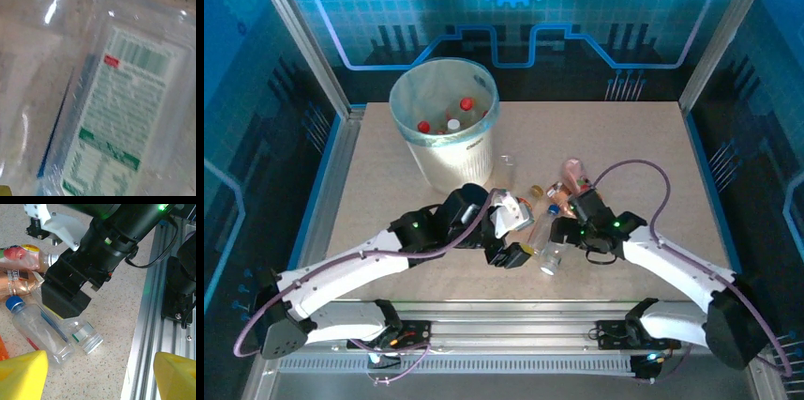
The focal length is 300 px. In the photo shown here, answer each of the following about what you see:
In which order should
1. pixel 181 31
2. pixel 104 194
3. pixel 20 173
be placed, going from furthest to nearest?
1. pixel 20 173
2. pixel 104 194
3. pixel 181 31

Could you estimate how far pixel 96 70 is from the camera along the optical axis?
0.107 meters

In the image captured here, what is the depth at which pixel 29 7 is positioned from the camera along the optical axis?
143 mm

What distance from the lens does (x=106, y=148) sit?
0.109m

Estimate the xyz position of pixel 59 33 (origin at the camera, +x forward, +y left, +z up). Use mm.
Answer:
(143, 18, 30)

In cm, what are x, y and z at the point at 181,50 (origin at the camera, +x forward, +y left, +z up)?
(9.0, -2.6, 1.5)

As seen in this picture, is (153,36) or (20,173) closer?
(153,36)

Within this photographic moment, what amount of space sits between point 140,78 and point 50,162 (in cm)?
5.8

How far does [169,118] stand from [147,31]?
0.029 meters

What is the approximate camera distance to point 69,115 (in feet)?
0.395

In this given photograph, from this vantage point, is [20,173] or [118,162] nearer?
[118,162]

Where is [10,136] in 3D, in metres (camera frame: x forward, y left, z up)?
(0.152, 0.042, -0.018)

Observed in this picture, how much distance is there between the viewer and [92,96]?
110 mm

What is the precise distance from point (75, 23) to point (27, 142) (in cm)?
6.2

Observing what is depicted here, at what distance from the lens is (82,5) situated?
14.4 cm

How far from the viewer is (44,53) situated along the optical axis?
0.472 ft

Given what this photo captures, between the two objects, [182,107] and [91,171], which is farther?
[91,171]

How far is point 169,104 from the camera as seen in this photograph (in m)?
0.094

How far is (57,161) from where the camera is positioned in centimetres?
12.8

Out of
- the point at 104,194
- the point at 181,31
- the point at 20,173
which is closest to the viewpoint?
the point at 181,31

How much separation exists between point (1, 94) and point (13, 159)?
0.032 meters

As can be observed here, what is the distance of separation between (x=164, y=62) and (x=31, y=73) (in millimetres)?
75

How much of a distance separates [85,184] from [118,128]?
0.095 ft
